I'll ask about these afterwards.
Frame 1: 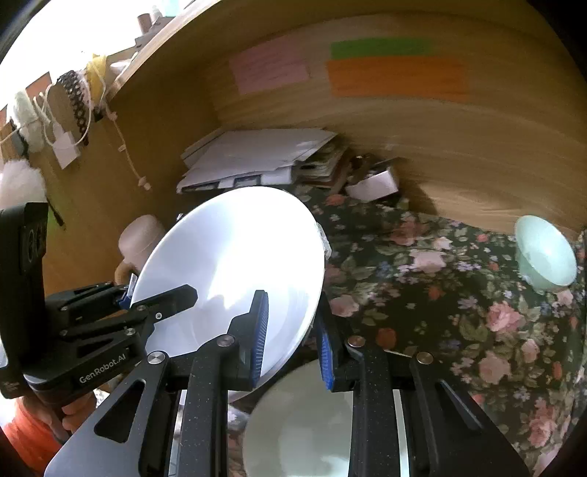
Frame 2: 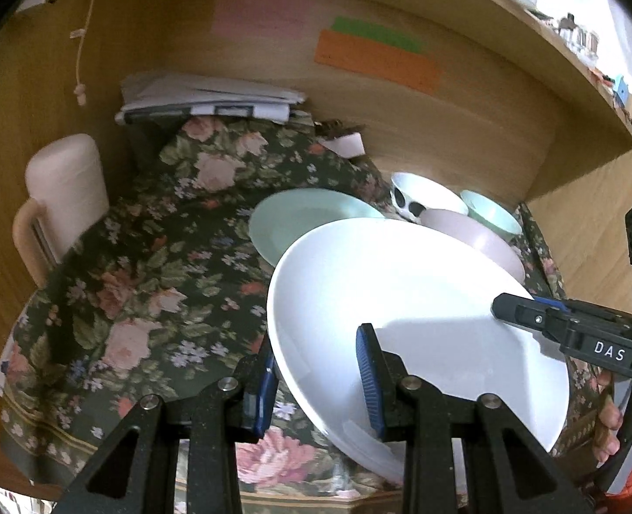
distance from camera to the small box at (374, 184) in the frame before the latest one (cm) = 29.2
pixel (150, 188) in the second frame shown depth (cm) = 28.9
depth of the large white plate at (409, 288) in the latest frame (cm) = 16.9
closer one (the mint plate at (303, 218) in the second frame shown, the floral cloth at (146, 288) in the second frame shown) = floral cloth
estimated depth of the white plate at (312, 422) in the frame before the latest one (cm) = 17.4
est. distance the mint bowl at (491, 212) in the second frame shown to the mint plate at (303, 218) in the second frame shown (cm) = 41.0
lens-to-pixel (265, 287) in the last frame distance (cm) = 25.1
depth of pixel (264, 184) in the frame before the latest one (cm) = 28.2
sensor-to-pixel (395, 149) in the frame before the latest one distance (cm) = 30.5
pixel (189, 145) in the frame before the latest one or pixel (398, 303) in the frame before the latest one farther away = pixel (189, 145) in the frame before the latest one
